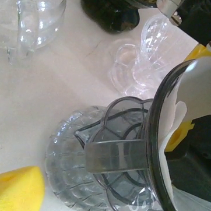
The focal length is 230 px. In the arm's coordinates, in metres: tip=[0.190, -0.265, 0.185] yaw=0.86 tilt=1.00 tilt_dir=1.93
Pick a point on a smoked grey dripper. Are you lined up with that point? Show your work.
Smoked grey dripper: pixel (127, 157)
Spot straight below the gripper: (118, 178)
Offset right in the picture ≈ 0.002 m
Offset up in the picture ≈ 0.010 m
Picture right, in the arm's axes = (cos(yaw), sin(yaw)) = (cos(0.86), sin(0.86)) = (0.652, 0.758)
Picture up, in the arm's axes = (-sin(yaw), cos(yaw)) = (-0.758, 0.652)
Move = offset right × picture right + offset up × picture up = 0.002 × (0.652, 0.758) + 0.010 × (-0.758, 0.652) = (-0.006, 0.008) m
Goal = tip + move = (0.190, -0.265) + (-0.006, 0.008) = (0.184, -0.257) m
Distance to move = √((-0.006)² + 0.008²) = 0.010 m
Lined up (within 0.02 m)? 0.010 < 0.02, so yes
